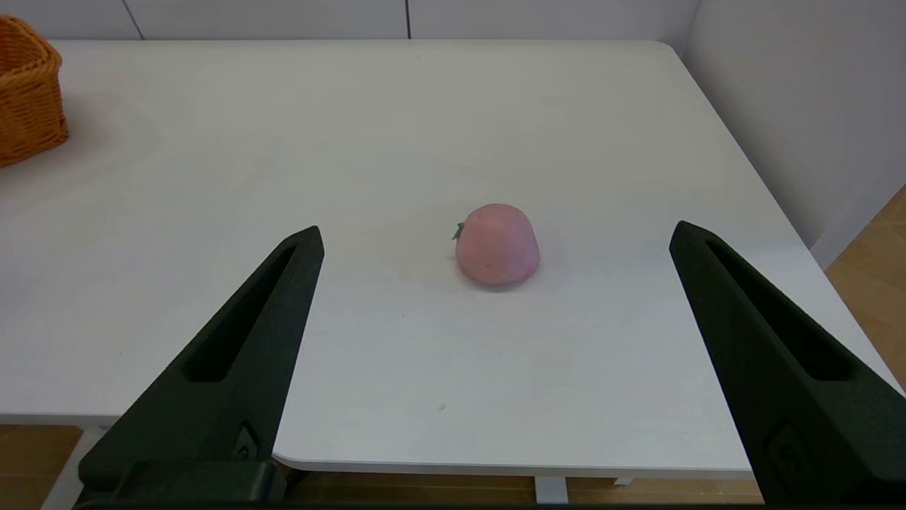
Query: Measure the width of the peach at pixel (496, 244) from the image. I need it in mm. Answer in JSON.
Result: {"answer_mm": 60}
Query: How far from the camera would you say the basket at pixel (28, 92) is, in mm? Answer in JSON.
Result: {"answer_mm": 425}
